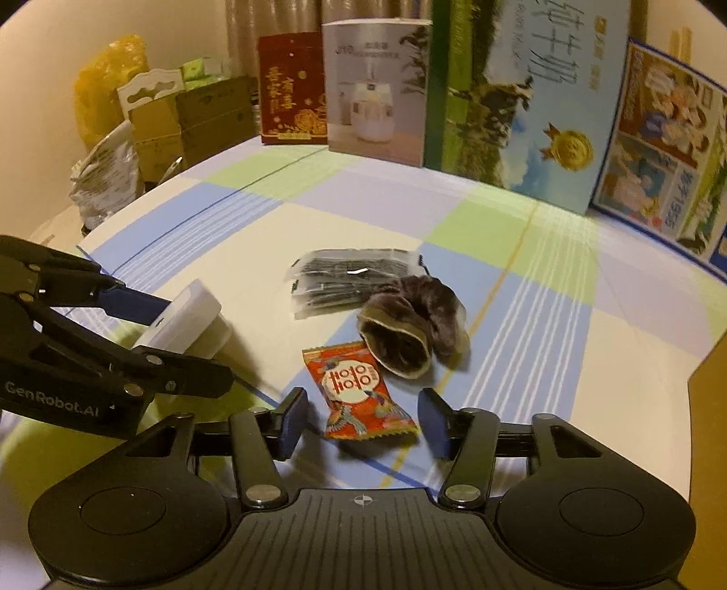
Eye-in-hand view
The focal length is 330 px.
Of the two, the night light located at (184, 320) and the sachets located at (347, 279), the one nearest the camera is the night light.
As far as I can tell, the surface at (447, 307) is 0.165 m from the camera.
Seen from the camera, of the surface at (440, 129) and the scrunchie located at (411, 324) the further one is the surface at (440, 129).
The candy packet located at (359, 392) has a depth from the camera of 0.155 m.
The estimated depth of the surface at (316, 323) from the camera is 0.209 m.
Out of the surface at (296, 204) and the surface at (218, 374), the one further from the camera is the surface at (296, 204).
